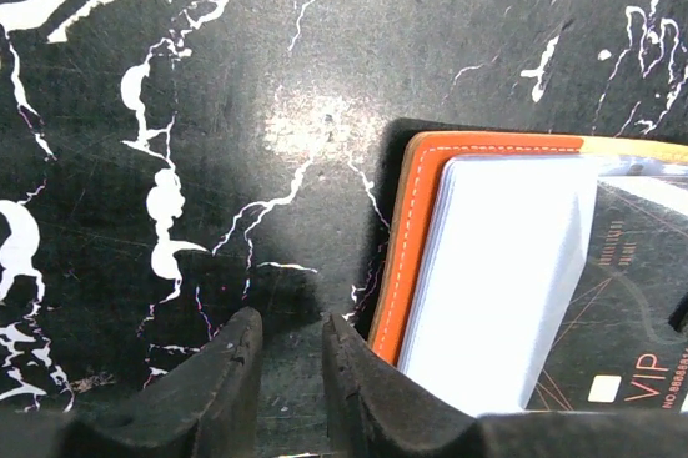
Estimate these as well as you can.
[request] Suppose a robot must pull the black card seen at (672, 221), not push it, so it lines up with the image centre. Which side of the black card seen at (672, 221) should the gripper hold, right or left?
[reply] left
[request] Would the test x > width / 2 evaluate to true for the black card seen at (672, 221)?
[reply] yes
